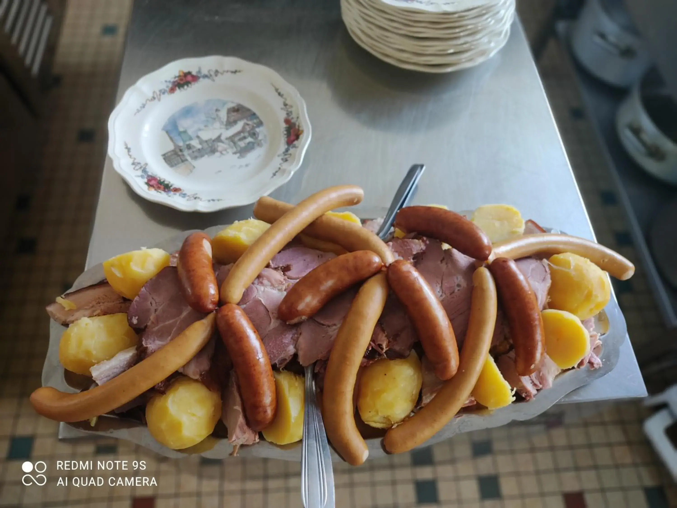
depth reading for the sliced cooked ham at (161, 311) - 63 cm
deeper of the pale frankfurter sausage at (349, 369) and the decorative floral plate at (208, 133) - the decorative floral plate
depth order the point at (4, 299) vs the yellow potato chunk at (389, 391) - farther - the point at (4, 299)
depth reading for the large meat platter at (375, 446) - 64 cm
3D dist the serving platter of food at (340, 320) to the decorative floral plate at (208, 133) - 43 cm
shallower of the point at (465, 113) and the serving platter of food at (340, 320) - the serving platter of food at (340, 320)
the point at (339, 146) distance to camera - 97 cm
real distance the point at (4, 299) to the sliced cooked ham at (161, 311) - 75 cm
